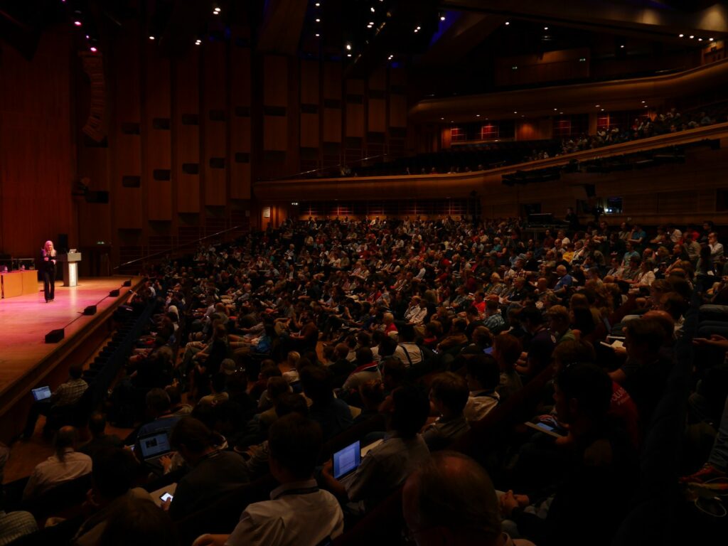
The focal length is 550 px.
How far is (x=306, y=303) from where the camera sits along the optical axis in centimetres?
891

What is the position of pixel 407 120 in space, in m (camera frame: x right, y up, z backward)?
(1.75, 6.10, -21.83)

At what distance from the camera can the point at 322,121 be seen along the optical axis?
21.0 meters

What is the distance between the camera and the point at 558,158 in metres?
13.6

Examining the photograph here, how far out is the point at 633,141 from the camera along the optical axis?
37.8 feet

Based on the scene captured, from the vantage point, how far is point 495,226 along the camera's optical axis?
1357 cm

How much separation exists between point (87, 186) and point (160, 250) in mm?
3051

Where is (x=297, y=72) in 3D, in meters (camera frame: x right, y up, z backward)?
(-2.48, 7.46, -20.36)

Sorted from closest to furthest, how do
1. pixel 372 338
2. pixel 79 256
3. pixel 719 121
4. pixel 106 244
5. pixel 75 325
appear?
pixel 372 338, pixel 75 325, pixel 719 121, pixel 79 256, pixel 106 244

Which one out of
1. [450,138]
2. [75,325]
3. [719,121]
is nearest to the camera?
[75,325]

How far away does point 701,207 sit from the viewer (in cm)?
1074

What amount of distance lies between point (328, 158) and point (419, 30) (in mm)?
5904

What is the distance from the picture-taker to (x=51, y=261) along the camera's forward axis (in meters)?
10.6

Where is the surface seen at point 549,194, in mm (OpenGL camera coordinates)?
(5039, 2129, -14797)

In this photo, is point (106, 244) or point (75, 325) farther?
point (106, 244)

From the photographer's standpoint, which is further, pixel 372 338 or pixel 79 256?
pixel 79 256

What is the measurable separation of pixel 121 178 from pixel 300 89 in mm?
7162

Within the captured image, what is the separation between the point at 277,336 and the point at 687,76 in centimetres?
1460

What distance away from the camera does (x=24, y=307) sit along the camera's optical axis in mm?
9695

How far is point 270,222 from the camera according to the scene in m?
20.0

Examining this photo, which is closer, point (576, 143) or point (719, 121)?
point (719, 121)

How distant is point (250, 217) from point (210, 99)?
436cm

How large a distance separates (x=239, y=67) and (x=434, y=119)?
7.45m
